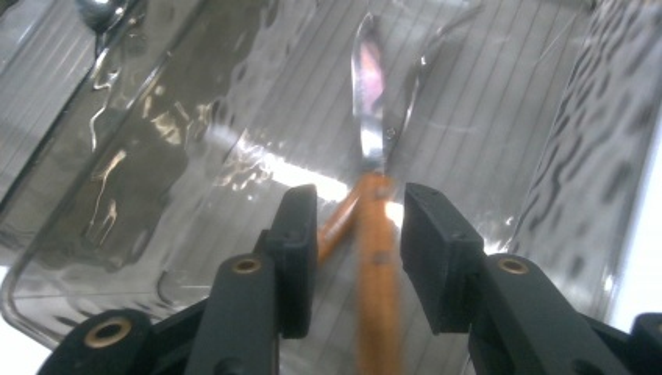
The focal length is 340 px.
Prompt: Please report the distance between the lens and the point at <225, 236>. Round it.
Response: It's about 18 cm away.

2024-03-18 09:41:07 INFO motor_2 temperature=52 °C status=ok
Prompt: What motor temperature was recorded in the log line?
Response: The recorded motor temperature was 52 °C.

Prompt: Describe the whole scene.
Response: Dark gripper fingers reach in from the bottom of the view over a clear, shiny plastic tray with a ribbed base. A metal-bladed knife with an orange-brown handle lies between the fingers, with its reflection in the tray beside it. Another shiny metal object is partly visible in the top left corner.

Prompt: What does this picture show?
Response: A dark two-fingered gripper is positioned over a clear plastic tray containing a knife with an orange-brown handle.

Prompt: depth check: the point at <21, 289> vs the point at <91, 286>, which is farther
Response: The point at <91, 286> is farther.

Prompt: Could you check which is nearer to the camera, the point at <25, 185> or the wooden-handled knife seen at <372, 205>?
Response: The point at <25, 185>, I think.

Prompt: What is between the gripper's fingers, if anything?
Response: The orange-brown handle of a knife is between the fingers, though it isn't clear whether they are touching it.

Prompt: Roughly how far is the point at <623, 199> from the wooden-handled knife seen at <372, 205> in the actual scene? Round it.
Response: About 9 cm, straight-line.

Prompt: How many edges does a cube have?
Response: A cube has 12 edges.

